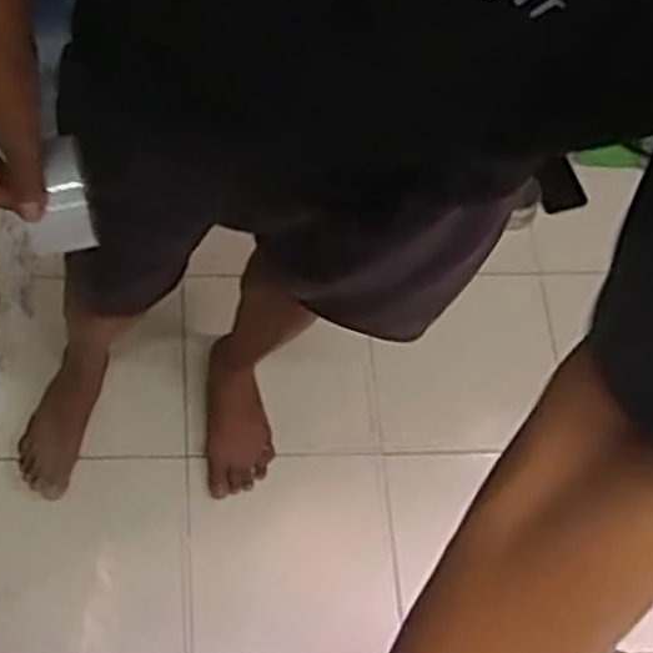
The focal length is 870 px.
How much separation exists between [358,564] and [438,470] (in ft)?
0.599

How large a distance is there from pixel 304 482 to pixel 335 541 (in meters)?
0.094

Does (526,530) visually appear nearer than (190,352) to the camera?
Yes

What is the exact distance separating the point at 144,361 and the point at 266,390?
0.195 m

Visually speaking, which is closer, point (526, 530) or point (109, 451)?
point (526, 530)

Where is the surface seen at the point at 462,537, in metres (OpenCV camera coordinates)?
(0.057, 0.091, 0.394)

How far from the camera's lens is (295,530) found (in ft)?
4.235

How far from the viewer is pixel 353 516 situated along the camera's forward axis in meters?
1.311

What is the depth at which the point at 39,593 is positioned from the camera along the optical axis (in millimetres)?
1186

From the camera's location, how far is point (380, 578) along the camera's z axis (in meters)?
1.281

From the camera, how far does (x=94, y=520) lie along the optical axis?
1.242 meters

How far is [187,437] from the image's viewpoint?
129.5cm

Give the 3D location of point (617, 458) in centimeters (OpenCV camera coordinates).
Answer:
(10.5, 4.9, 34.5)

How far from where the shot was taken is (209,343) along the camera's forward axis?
1.346 m

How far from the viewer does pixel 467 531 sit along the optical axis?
39.2 centimetres

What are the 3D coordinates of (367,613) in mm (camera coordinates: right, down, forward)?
(52, 405, 1261)

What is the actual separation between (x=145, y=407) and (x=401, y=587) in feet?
1.476

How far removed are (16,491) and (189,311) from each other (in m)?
0.369

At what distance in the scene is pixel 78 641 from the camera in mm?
1175

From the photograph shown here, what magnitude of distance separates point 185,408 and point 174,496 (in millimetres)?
133
